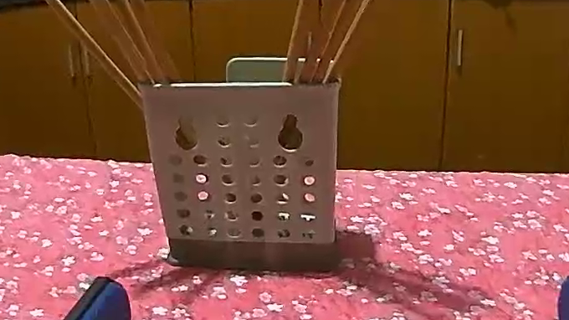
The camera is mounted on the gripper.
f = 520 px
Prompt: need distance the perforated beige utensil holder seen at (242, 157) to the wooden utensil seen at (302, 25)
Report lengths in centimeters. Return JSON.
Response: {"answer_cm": 9.9}

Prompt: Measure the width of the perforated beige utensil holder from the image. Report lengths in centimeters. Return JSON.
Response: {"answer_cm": 12.6}

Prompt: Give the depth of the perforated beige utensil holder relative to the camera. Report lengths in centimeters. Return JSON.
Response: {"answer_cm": 33.7}

